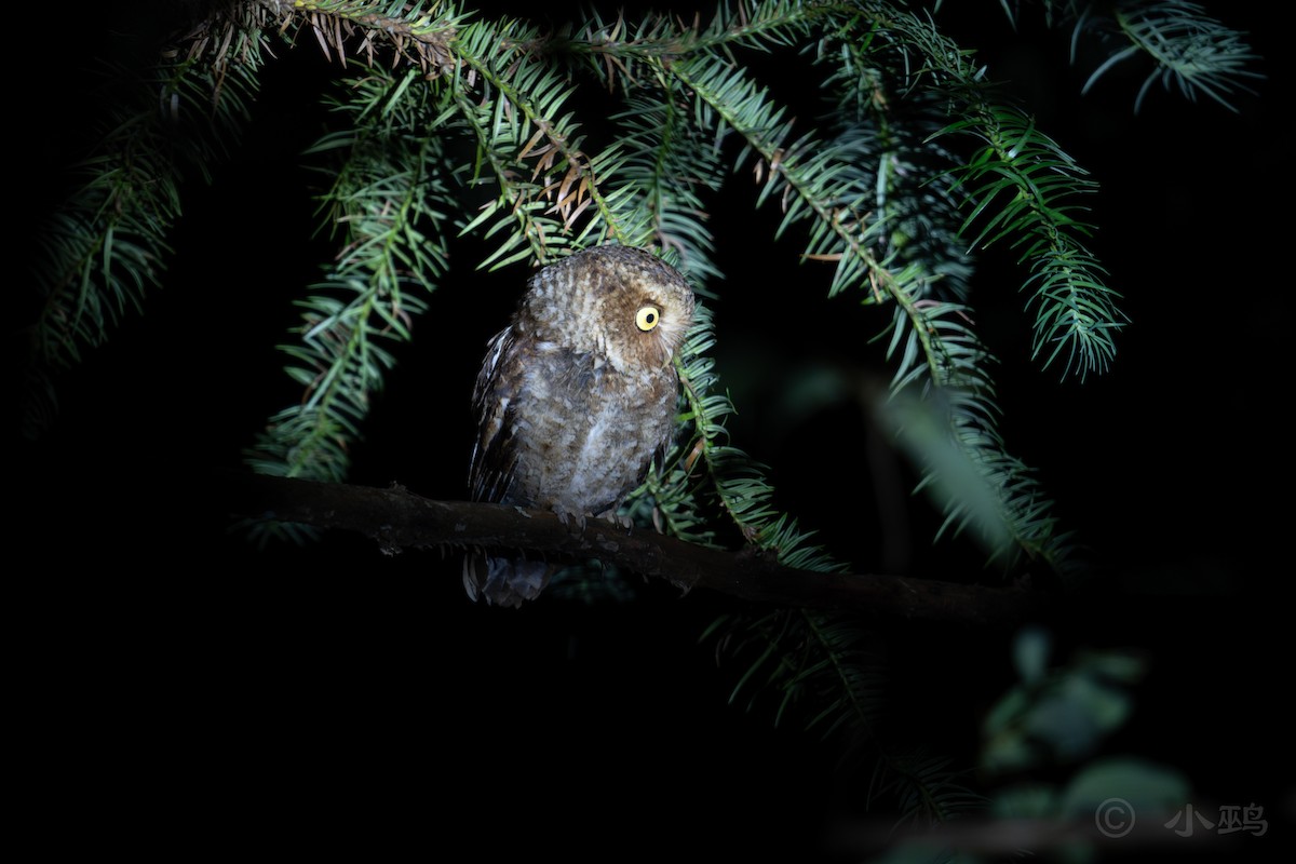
Depth estimate for the perched owl at (576, 400), please. Answer in a sentence.
From the viewpoint of this photo, the perched owl at (576, 400) is 16 inches away.

From the camera, how far is point (207, 626)? Answer in a sentence.
In camera coordinates, point (207, 626) has a depth of 20 inches.

closer to camera: point (96, 29) or point (1261, 257)? Answer in a sentence.
Looking at point (96, 29) and point (1261, 257), the camera sits closer to point (96, 29).

Kindly provide the distance between the perched owl at (576, 400) and point (96, 29). Answer in a sentence.
As the crow flies, the perched owl at (576, 400) to point (96, 29) is 9 inches.

Report the depth value at point (274, 310). Answer in a sentence.
The depth at point (274, 310) is 18 inches.

need distance point (207, 626) to point (1261, 257)
Answer in a sentence.
The segment joining point (207, 626) and point (1261, 257) has a length of 22 inches.

